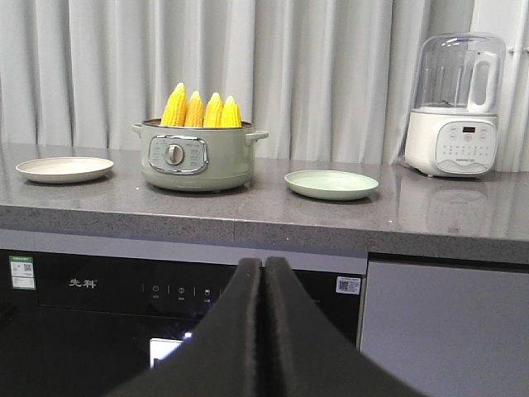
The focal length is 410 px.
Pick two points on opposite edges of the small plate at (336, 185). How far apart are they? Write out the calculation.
Actual size ≈ 18.2 cm
Endpoints: (288, 185), (378, 185)
Apparent size = 378 - 288 = 90 px
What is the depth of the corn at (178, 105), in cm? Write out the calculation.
Actual size ≈ 4.3 cm
Endpoints: (167, 103), (186, 107)
Apparent size = √((186 - 167)² + (107 - 103)²) = 19 px
Distance from the camera = focal length · actual size / apparent size = 410 · 4.3 / 19 = 92.8 cm
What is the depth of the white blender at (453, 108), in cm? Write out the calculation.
Actual size ≈ 35.9 cm
Endpoints: (448, 175), (460, 33)
Apparent size = √((460 - 448)² + (175 - 33)²) = 143 px
Distance from the camera = focal length · actual size / apparent size = 410 · 35.9 / 143 = 102.9 cm
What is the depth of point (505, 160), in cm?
123.2
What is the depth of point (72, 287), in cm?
76.1
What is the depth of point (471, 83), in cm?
106.3
